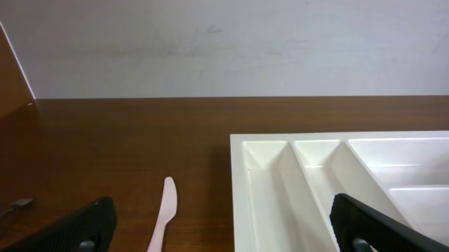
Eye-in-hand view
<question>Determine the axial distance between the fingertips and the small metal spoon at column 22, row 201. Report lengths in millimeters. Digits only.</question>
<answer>160</answer>
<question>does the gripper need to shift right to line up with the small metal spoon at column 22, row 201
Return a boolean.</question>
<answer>False</answer>
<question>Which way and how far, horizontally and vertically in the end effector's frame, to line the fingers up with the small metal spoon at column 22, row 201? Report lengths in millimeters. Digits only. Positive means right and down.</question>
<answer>-277, 157</answer>
